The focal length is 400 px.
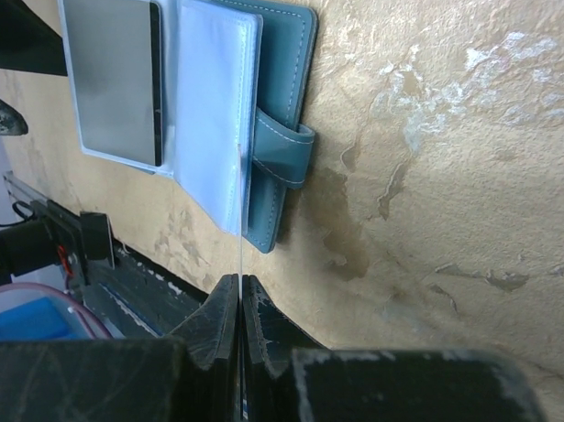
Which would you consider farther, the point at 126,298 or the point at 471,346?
the point at 126,298

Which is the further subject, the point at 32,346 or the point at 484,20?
the point at 484,20

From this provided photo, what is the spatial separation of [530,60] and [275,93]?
0.08 m

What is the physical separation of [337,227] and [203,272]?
123 millimetres

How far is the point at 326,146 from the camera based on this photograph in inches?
5.99

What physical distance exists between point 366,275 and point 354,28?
0.290 ft

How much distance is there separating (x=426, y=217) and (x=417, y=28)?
5.7 cm

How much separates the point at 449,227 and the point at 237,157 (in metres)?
0.09

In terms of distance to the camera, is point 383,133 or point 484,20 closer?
point 484,20

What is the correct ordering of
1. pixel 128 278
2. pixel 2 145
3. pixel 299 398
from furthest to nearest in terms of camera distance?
pixel 2 145
pixel 128 278
pixel 299 398

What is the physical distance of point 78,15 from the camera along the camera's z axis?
189 millimetres

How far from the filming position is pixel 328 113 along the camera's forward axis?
0.481 feet

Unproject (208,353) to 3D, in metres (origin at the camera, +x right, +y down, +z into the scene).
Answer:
(-0.014, 0.027, 0.072)

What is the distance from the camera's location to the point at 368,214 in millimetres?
148

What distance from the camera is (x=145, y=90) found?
0.20 metres

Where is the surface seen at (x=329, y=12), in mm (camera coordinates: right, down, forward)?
(15, -66, 134)

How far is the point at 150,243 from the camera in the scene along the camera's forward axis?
30.4 centimetres

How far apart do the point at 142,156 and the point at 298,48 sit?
12.1cm

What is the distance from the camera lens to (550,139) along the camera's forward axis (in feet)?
0.34

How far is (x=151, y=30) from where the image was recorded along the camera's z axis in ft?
0.60

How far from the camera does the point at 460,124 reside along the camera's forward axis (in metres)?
0.12

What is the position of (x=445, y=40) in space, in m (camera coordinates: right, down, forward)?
(0.044, -0.046, 0.112)

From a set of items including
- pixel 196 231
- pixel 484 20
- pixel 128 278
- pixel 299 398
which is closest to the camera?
pixel 299 398
